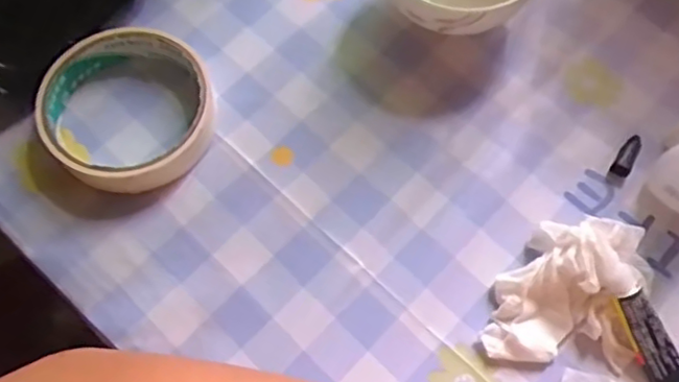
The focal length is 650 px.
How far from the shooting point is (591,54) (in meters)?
0.356

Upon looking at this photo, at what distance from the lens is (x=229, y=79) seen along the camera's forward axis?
348mm

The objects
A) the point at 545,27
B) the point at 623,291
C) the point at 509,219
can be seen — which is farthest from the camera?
the point at 545,27

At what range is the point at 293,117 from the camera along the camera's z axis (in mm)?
344

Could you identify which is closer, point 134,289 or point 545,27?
point 134,289

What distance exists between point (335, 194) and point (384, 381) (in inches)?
3.74

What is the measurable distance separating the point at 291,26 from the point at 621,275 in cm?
21.4

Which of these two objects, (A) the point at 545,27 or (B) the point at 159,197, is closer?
(B) the point at 159,197

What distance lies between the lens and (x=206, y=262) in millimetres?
313

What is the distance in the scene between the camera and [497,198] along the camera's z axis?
32.7 centimetres

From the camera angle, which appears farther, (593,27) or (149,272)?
(593,27)

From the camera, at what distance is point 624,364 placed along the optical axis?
294 mm

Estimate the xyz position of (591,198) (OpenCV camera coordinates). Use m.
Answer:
(0.128, 0.004, 0.327)

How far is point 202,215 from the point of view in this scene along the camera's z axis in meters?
0.323

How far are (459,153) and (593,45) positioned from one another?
0.339ft

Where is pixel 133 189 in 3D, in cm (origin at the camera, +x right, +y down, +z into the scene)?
(-10.3, -0.1, 32.2)

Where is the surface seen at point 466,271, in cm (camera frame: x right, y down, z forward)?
(6.1, 3.9, 31.2)

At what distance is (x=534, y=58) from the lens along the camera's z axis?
356 mm

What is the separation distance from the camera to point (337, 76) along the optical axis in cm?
35.0

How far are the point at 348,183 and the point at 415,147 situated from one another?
4.0 centimetres

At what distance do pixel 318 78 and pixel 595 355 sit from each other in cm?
19.5

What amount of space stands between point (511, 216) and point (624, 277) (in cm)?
6.0

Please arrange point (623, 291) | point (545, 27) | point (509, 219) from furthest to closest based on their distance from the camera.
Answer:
point (545, 27) → point (509, 219) → point (623, 291)
